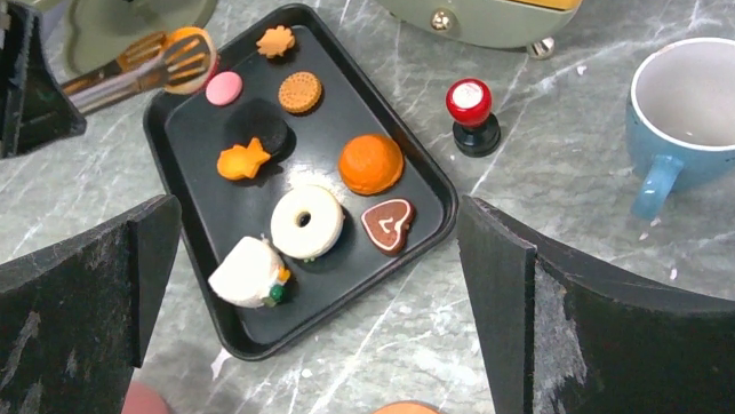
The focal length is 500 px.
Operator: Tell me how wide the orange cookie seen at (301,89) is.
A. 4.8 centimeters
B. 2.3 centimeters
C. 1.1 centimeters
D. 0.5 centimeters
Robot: A. 4.8 centimeters
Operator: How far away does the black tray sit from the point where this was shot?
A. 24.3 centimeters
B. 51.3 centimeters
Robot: B. 51.3 centimeters
